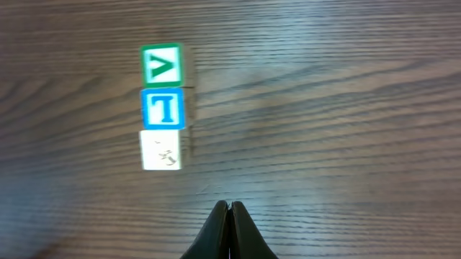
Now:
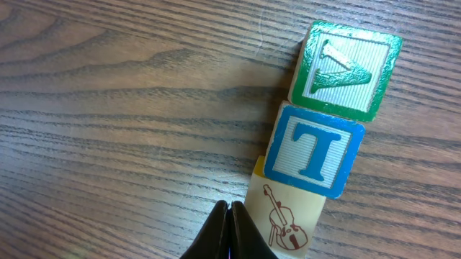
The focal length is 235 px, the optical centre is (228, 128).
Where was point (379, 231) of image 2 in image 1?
[238, 146]
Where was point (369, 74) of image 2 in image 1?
[173, 62]
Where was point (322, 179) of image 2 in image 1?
[172, 121]
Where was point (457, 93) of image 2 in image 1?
[242, 58]
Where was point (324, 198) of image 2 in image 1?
[177, 130]
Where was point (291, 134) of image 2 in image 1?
[151, 102]
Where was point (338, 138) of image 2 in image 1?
[172, 97]
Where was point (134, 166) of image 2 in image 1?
[91, 157]
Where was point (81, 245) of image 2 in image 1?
[74, 224]
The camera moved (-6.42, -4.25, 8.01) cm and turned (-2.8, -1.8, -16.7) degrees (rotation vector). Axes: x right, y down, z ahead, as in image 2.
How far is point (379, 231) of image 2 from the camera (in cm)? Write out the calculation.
Match in image 1: (238, 146)
Lens distortion: small
Without the rotation = (238, 146) rotated by (2.8, 1.8, 16.7) degrees = (241, 138)
Disparity in x = 241 − 379 = -138 px
Pixels from centre = 241 − 228 = 13 px
Depth = (focal length × move right − pixels from centre × move ahead) ÷ disparity = (235 × (-6.42) − 13 × 8.01) ÷ (-138) = (-1508.7 − 104.13) ÷ (-138) = -1612.83 ÷ (-138) = 11.7 cm
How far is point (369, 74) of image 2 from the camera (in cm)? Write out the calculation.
Match in image 1: (173, 62)
Lens distortion: small
Without the rotation = (173, 62) rotated by (2.8, 1.8, 16.7) degrees = (203, 38)
Disparity in x = 203 − 369 = -166 px
Pixels from centre = 203 − 228 = -25 px
Depth = (focal length × move right − pixels from centre × move ahead) ÷ disparity = (235 × (-6.42) − (-25) × 8.01) ÷ (-166) = (-1508.7 − (-200.25)) ÷ (-166) = -1308.45 ÷ (-166) = 7.9 cm
